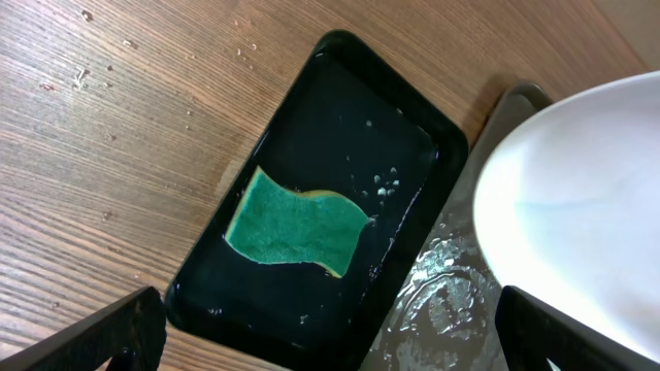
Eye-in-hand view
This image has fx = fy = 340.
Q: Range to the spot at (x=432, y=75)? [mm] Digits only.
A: 360
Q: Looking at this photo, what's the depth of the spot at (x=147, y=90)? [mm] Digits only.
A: 259
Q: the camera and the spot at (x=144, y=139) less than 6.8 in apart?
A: no
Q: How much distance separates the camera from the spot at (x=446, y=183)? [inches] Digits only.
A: 14.0
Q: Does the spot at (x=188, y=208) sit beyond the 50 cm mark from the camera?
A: no
